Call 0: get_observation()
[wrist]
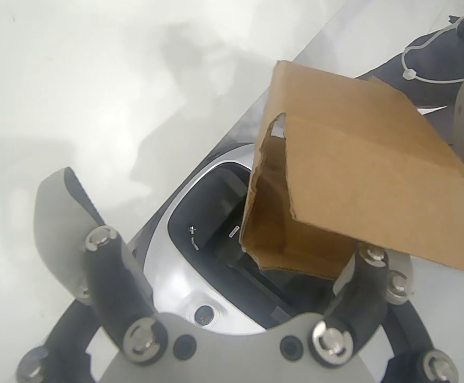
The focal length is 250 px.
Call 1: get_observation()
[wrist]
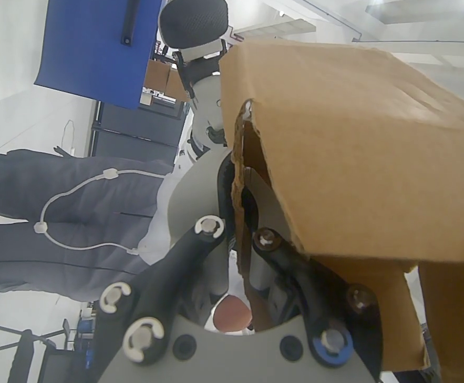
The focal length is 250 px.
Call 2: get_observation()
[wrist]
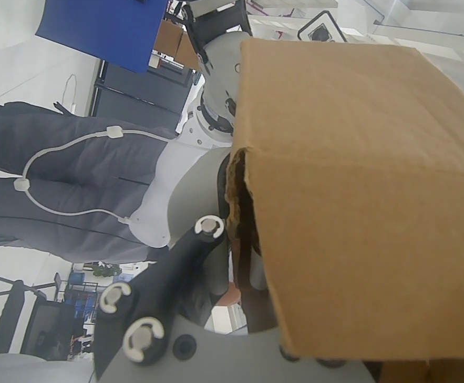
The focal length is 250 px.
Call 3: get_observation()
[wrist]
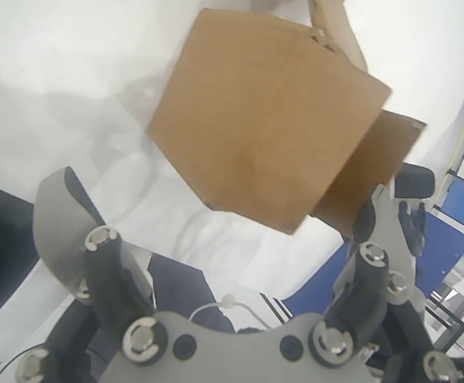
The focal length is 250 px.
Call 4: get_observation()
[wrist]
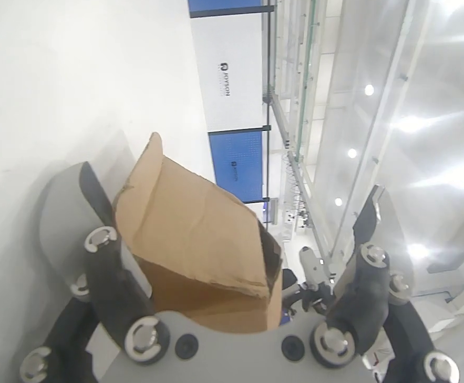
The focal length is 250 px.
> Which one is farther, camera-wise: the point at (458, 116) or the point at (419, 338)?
The point at (458, 116)
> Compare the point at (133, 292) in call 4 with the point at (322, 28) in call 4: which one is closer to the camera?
The point at (133, 292) in call 4
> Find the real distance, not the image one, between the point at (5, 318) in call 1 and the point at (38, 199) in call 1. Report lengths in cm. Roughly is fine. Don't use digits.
One hundred eighty-five centimetres
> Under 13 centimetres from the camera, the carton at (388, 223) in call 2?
Yes
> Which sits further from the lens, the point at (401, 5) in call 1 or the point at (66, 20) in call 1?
The point at (401, 5) in call 1
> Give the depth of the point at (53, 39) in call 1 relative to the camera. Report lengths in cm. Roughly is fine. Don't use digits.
Forty-five centimetres
